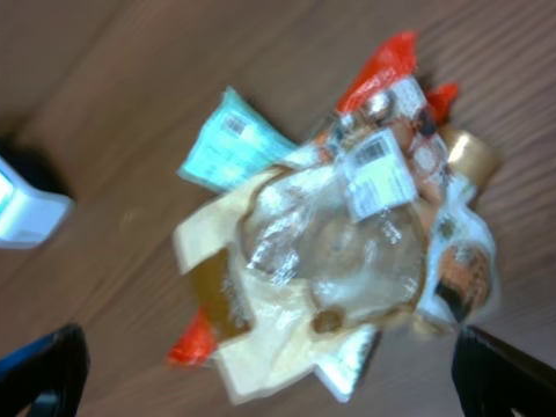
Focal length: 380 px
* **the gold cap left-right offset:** right 5.6 in
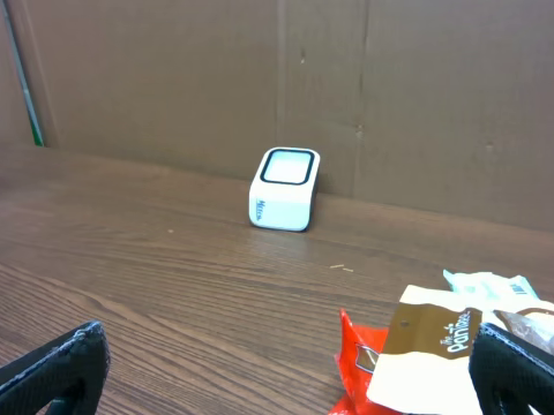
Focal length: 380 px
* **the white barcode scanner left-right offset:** left 0.3 in
